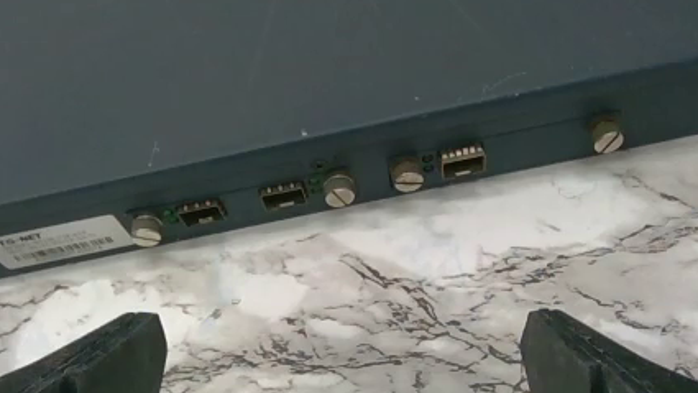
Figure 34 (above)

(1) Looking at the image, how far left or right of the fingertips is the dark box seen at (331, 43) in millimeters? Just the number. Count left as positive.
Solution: 6
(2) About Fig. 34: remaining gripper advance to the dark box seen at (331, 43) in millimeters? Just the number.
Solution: 115
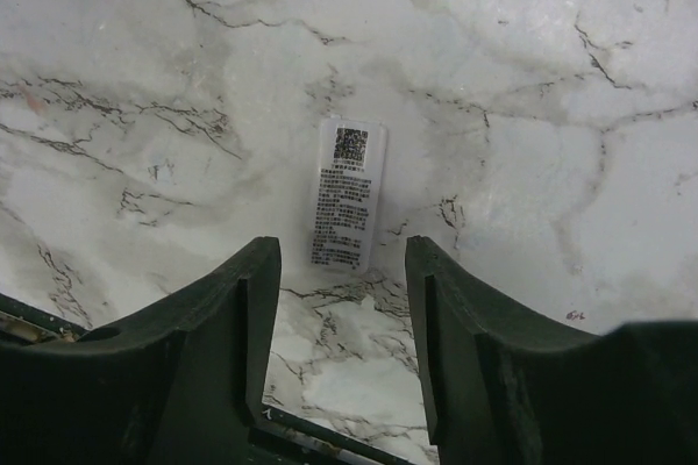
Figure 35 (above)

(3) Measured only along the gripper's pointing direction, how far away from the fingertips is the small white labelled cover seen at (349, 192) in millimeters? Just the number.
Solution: 25
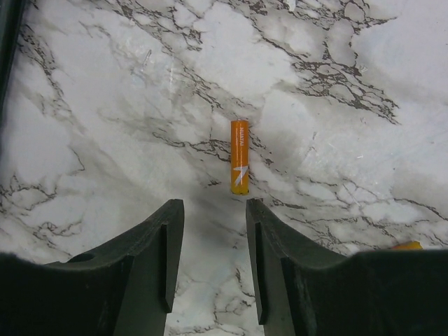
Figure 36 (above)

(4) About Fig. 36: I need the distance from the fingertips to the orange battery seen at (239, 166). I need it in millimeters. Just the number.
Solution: 27
